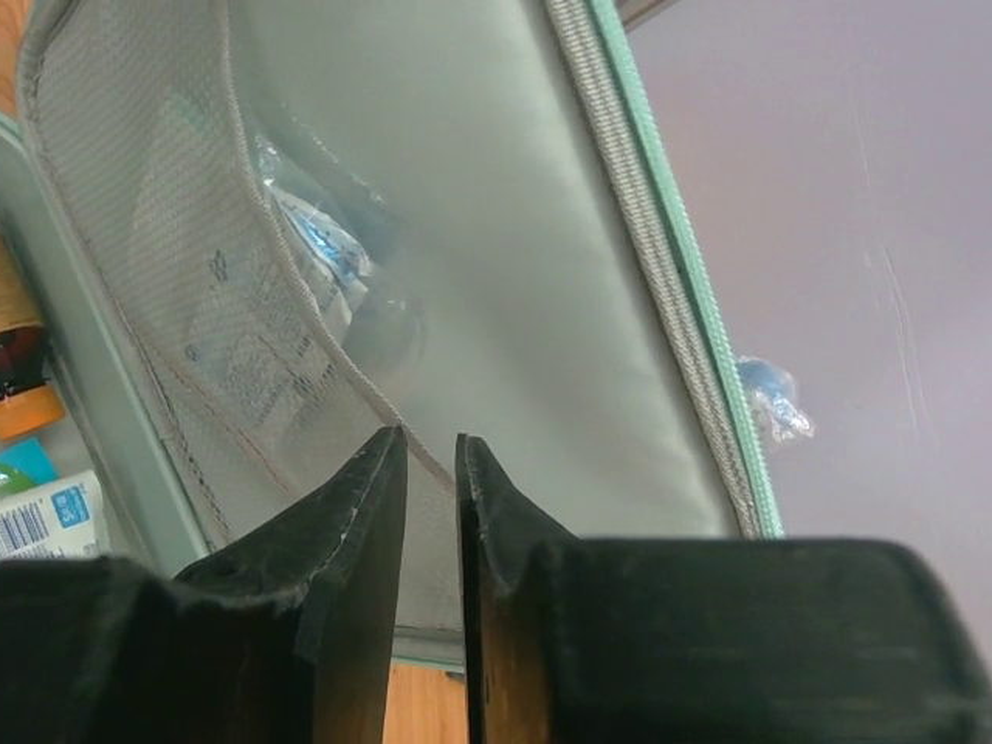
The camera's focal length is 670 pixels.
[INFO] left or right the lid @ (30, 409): left
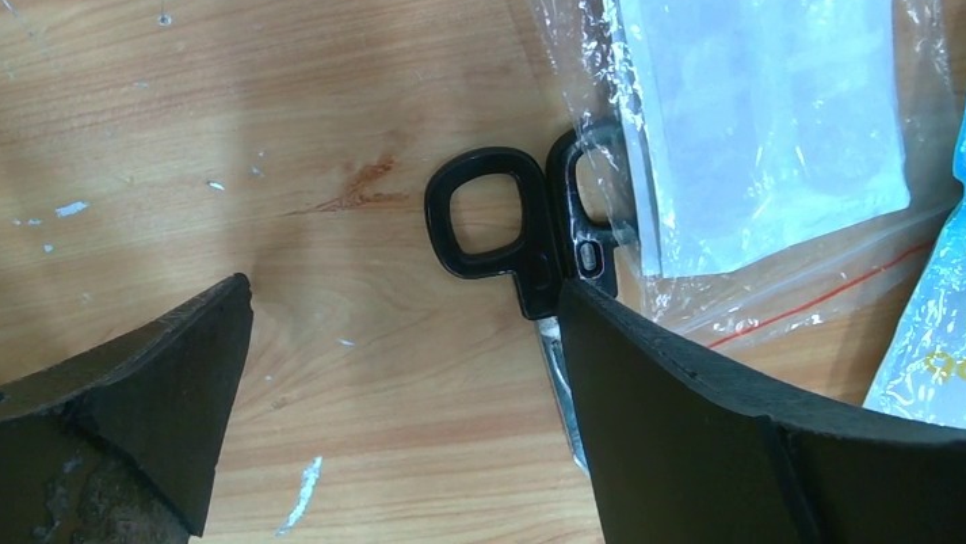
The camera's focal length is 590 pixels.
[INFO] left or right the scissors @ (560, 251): right
